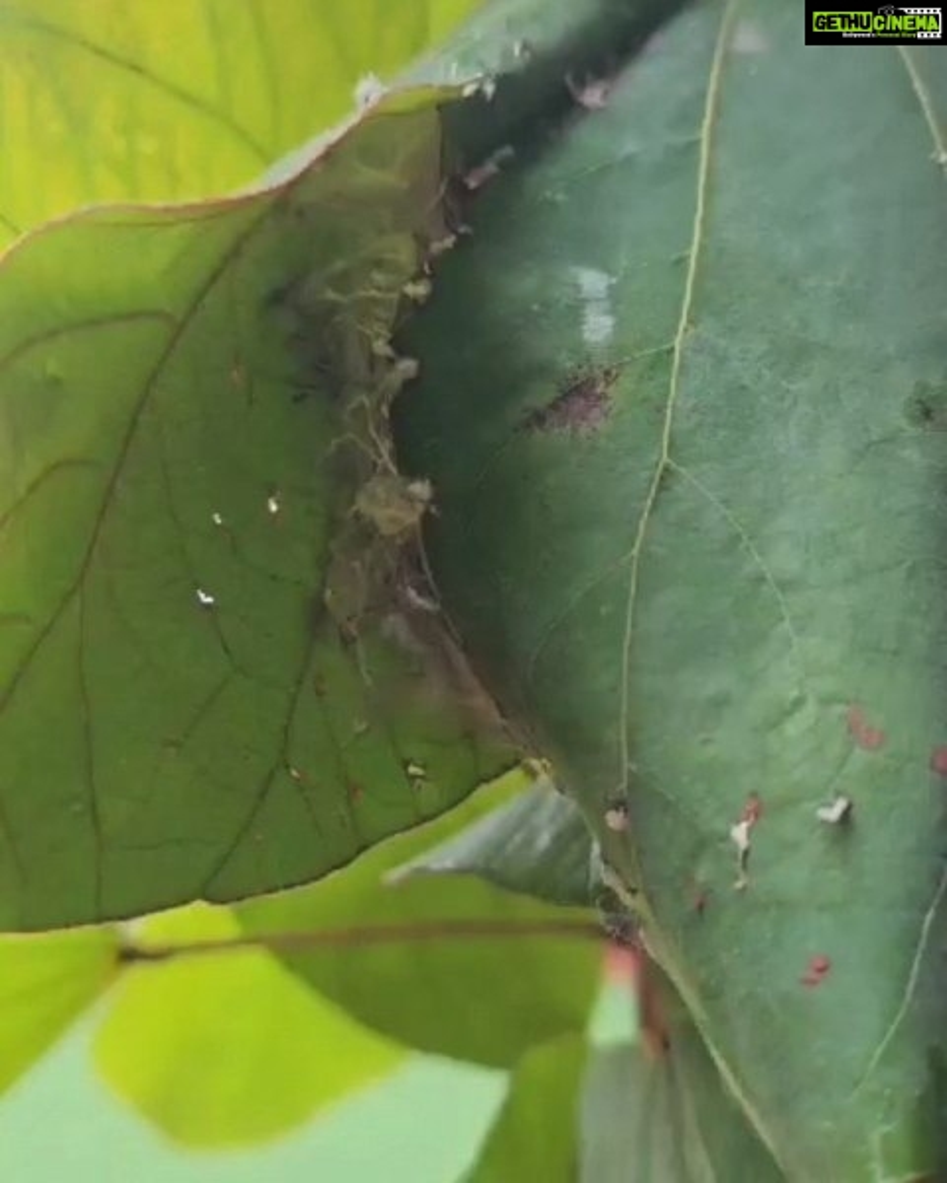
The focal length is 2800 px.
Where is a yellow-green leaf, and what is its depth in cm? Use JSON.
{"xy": [229, 1040], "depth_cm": 36.4}
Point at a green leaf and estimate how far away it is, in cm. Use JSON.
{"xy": [444, 963], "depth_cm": 33.7}
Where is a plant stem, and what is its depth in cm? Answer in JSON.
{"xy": [367, 939], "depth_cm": 33.2}
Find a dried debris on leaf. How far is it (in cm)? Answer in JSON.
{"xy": [744, 838], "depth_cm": 22.1}
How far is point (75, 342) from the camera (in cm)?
24.4
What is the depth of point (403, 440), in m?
0.24
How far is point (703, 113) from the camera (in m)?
0.24
